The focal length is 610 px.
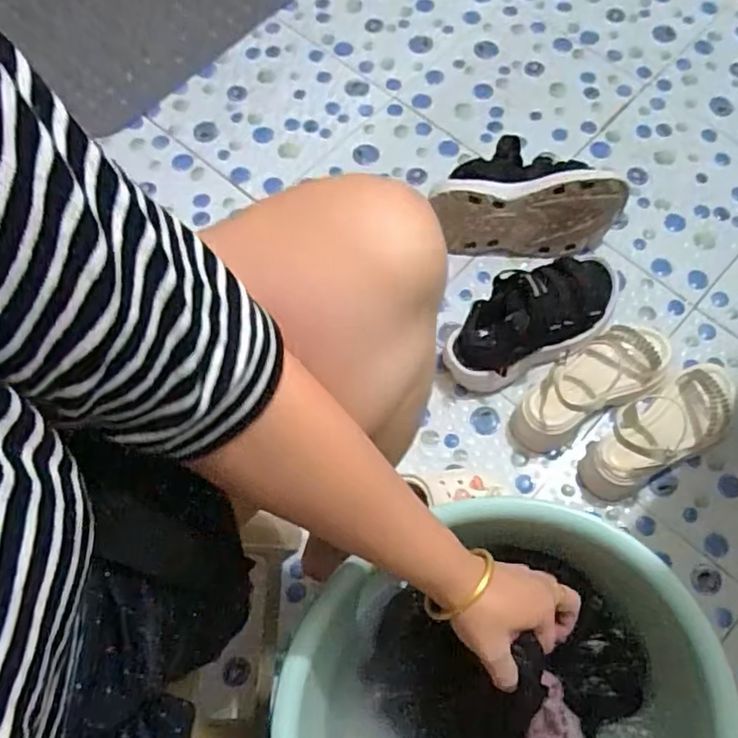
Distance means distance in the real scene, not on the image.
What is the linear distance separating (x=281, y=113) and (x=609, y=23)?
0.608 meters

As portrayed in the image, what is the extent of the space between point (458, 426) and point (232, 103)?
0.672 meters

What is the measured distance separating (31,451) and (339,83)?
1.056 m

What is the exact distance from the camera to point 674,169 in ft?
3.312

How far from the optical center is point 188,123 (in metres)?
1.156

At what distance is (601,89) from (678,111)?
13.5 cm

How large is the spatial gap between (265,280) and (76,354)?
14.3cm

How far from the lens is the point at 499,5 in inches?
47.72

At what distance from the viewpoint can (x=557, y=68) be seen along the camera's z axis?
1.136 meters

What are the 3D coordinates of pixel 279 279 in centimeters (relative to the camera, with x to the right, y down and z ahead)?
(-4.5, -4.3, 35.8)

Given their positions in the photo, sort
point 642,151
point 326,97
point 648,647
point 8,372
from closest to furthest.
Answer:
point 8,372 < point 648,647 < point 642,151 < point 326,97

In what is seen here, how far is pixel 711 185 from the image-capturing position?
0.987m

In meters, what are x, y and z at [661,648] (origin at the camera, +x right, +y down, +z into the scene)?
(0.251, 0.238, 0.452)

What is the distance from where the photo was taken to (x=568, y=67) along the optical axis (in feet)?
3.707

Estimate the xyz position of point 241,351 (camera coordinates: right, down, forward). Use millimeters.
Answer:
(-54, -4, 289)

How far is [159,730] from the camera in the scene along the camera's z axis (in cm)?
37.1

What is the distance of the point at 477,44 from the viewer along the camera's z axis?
3.829 ft

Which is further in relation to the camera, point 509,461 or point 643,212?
point 643,212

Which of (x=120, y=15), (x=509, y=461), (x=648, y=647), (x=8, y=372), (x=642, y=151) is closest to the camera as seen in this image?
(x=8, y=372)

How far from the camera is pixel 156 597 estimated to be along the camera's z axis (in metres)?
0.369

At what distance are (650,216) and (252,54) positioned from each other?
725mm

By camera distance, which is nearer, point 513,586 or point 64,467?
point 64,467

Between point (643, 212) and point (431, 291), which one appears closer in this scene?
point (431, 291)
